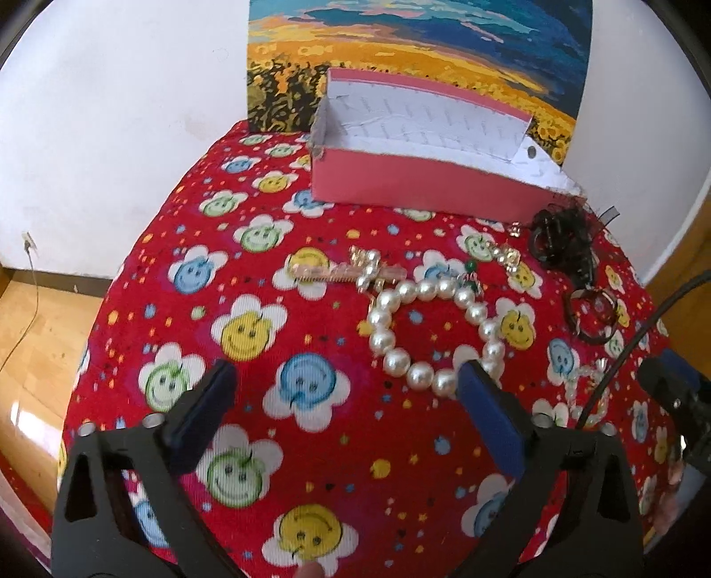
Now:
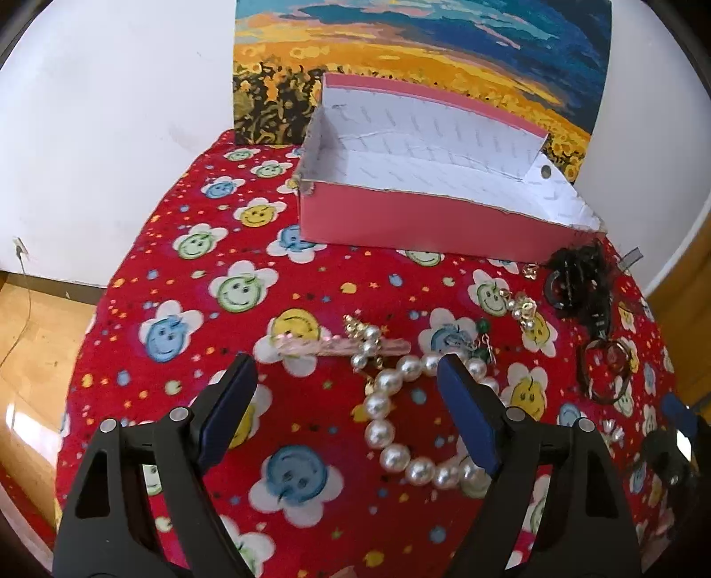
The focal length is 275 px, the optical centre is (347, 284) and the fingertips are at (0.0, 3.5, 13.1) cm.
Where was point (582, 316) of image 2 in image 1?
[564, 265]
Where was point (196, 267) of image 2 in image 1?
[221, 221]
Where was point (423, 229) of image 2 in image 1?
[416, 190]
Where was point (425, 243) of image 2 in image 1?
[418, 202]
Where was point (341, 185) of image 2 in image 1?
[346, 151]
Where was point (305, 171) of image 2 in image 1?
[315, 141]
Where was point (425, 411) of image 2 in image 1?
[421, 329]
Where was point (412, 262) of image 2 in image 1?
[407, 218]
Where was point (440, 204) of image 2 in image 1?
[429, 166]
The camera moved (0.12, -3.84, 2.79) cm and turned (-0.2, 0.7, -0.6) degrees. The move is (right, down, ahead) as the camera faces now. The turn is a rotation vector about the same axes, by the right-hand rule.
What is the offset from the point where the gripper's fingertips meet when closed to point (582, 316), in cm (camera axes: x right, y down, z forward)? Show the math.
In image 1: (564, 265)
Lens distortion: too large to triangulate
Estimated depth ≈ 16.1 cm
Right of the camera ≈ 19.1 cm
Down from the camera ≈ 2.6 cm
From the fingertips = (right, down, depth) − fingertips = (19.1, 2.6, 16.1) − (0.0, 3.5, 13.1) = (19.1, -0.9, 3.0) cm
Is that point where the fingertips would close? no
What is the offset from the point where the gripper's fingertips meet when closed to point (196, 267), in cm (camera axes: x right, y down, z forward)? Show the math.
In image 1: (221, 221)
Lens distortion: too large to triangulate
Estimated depth ≈ 16.3 cm
Right of the camera ≈ -10.0 cm
Down from the camera ≈ -1.1 cm
From the fingertips = (right, down, depth) − fingertips = (-10.0, -1.1, 16.3) − (0.0, 3.5, 13.1) = (-10.0, -4.6, 3.2) cm
Is that point where the fingertips would close? no
